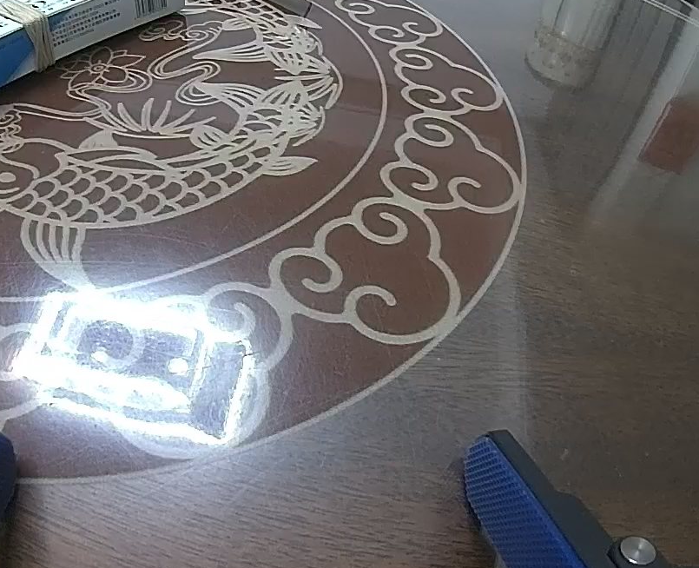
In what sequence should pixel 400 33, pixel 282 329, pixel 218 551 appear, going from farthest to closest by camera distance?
pixel 400 33, pixel 282 329, pixel 218 551

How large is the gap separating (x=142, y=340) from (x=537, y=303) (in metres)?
0.112

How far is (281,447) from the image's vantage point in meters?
0.117

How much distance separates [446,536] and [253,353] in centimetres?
6.5

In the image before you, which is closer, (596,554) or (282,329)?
(596,554)

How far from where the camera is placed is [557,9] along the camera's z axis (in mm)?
306

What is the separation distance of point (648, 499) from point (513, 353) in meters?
0.059

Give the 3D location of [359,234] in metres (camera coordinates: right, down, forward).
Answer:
(0.003, -0.015, 0.159)

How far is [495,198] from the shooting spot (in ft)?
0.585

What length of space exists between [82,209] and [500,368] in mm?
130

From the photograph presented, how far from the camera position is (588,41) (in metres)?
0.283

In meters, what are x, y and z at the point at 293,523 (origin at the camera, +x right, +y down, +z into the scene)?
(-0.010, 0.052, 0.108)

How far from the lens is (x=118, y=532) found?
0.098m

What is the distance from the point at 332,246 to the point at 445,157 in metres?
0.062

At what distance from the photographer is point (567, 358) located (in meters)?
0.145

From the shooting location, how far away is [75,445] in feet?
0.351

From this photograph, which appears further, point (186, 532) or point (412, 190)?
point (412, 190)

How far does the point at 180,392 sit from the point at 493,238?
0.346ft

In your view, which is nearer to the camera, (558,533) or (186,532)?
(558,533)

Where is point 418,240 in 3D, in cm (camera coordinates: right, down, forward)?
(2.1, -1.3, 16.1)

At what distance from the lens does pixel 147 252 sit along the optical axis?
0.142 metres

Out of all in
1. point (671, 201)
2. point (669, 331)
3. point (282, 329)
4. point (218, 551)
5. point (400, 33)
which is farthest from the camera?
point (400, 33)

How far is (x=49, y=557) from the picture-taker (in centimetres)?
9.1
